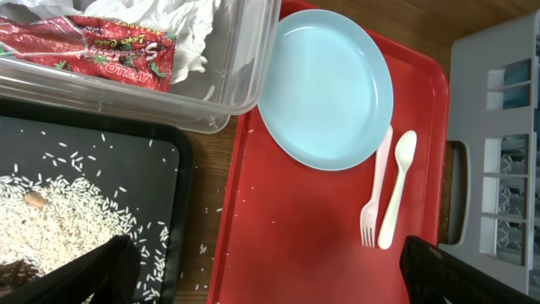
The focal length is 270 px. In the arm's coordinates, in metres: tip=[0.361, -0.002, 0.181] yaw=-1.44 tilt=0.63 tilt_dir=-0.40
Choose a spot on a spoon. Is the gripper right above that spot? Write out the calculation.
Spoon: at (406, 147)
Where the gripper would land: (202, 200)
Offset right in the image ≈ 0.261 m
Offset up in the image ≈ 0.064 m
Image right, in the arm's axes = (cos(yaw), sin(yaw)) = (cos(-1.44), sin(-1.44)) = (0.130, -0.991)
Image up, in the arm's axes = (-sin(yaw), cos(yaw)) = (0.991, 0.130)
Move = offset right × image right + offset up × image up = 0.261 × (0.130, -0.991) + 0.064 × (0.991, 0.130) = (0.097, -0.250) m
Goal = tip + move = (0.361, -0.002) + (0.097, -0.250) = (0.458, -0.252) m
Length of the move = √(0.097² + (-0.250)²) = 0.268 m
Lined up (within 0.02 m)? 0.268 ≥ 0.02, so no
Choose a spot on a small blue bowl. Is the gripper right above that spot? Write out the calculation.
Small blue bowl: at (326, 104)
Where the gripper would land: (202, 200)
Offset right in the image ≈ 0.142 m
Offset up in the image ≈ 0.110 m
Image right, in the arm's axes = (cos(yaw), sin(yaw)) = (cos(-1.44), sin(-1.44)) = (0.130, -0.991)
Image up, in the arm's axes = (-sin(yaw), cos(yaw)) = (0.991, 0.130)
Move = offset right × image right + offset up × image up = 0.142 × (0.130, -0.991) + 0.110 × (0.991, 0.130) = (0.127, -0.126) m
Goal = tip + move = (0.361, -0.002) + (0.127, -0.126) = (0.488, -0.128) m
Length of the move = √(0.127² + (-0.126)²) = 0.179 m
Lined up (within 0.02 m)? 0.179 ≥ 0.02, so no
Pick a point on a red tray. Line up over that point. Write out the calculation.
Red tray: at (293, 258)
Where the gripper would land: (202, 200)
Offset right in the image ≈ 0.100 m
Offset up in the image ≈ -0.068 m
Image right, in the arm's axes = (cos(yaw), sin(yaw)) = (cos(-1.44), sin(-1.44)) = (0.130, -0.991)
Image up, in the arm's axes = (-sin(yaw), cos(yaw)) = (0.991, 0.130)
Move = offset right × image right + offset up × image up = 0.100 × (0.130, -0.991) + (-0.068) × (0.991, 0.130) = (-0.054, -0.108) m
Goal = tip + move = (0.361, -0.002) + (-0.054, -0.108) = (0.307, -0.110) m
Length of the move = √((-0.054)² + (-0.108)²) = 0.121 m
Lined up to begin with (within 0.02 m)? 0.121 ≥ 0.02, so no
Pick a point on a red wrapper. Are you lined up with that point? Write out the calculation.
Red wrapper: at (121, 51)
Where the gripper would land: (202, 200)
Offset right in the image ≈ -0.073 m
Offset up in the image ≈ 0.125 m
Image right, in the arm's axes = (cos(yaw), sin(yaw)) = (cos(-1.44), sin(-1.44)) = (0.130, -0.991)
Image up, in the arm's axes = (-sin(yaw), cos(yaw)) = (0.991, 0.130)
Move = offset right × image right + offset up × image up = -0.073 × (0.130, -0.991) + 0.125 × (0.991, 0.130) = (0.114, 0.089) m
Goal = tip + move = (0.361, -0.002) + (0.114, 0.089) = (0.475, 0.087) m
Length of the move = √(0.114² + 0.089²) = 0.145 m
Lined up (within 0.02 m)? 0.145 ≥ 0.02, so no
